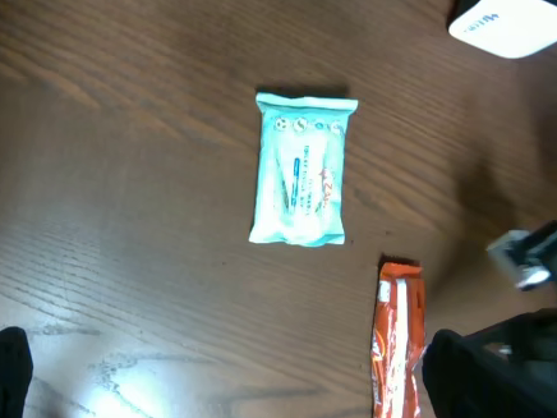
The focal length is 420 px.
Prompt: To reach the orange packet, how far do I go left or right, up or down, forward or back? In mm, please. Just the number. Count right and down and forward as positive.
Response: (171, 238, 233)

